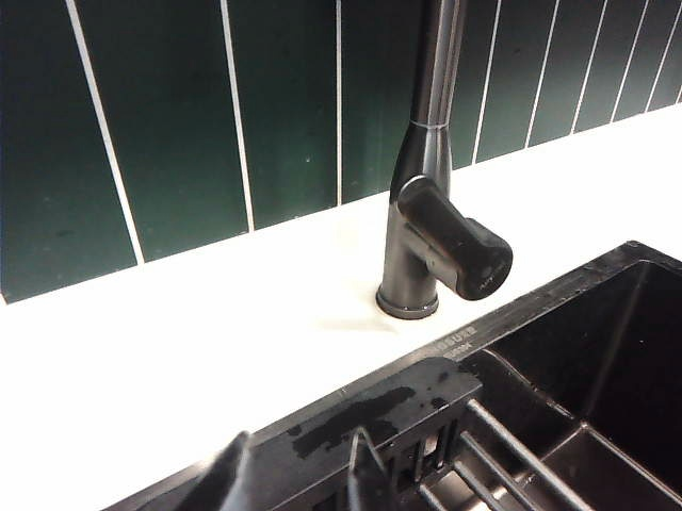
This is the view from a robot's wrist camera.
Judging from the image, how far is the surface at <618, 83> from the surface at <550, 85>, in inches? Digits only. 5.1
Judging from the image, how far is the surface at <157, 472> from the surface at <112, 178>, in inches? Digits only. 6.5
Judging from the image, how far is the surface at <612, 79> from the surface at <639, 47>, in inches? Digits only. 1.9
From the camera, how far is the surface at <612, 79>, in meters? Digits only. 0.536
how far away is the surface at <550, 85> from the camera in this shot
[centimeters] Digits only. 48.0
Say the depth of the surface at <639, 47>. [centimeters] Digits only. 53.8
